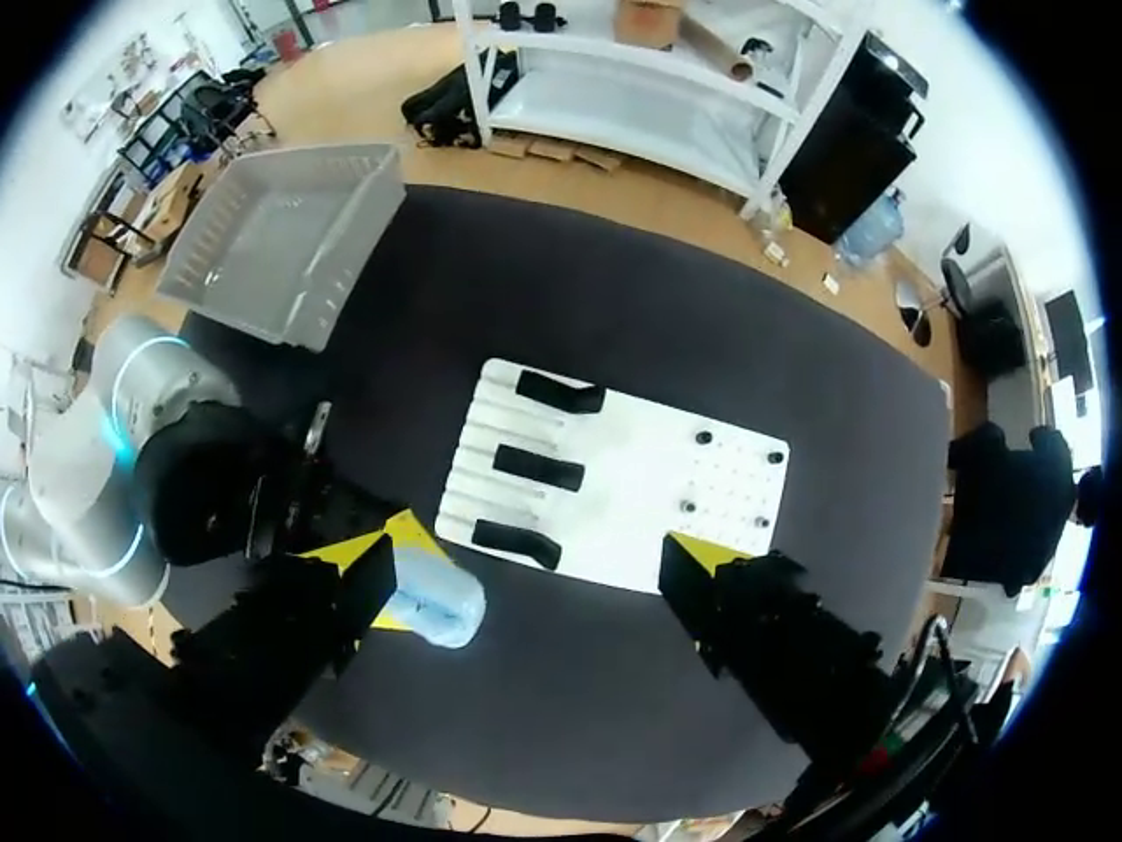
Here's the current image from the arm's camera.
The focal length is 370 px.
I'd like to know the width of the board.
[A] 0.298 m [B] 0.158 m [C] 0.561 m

[B] 0.158 m

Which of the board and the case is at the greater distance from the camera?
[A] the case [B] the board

[B] the board

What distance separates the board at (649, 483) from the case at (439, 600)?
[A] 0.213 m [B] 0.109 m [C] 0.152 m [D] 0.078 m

[A] 0.213 m

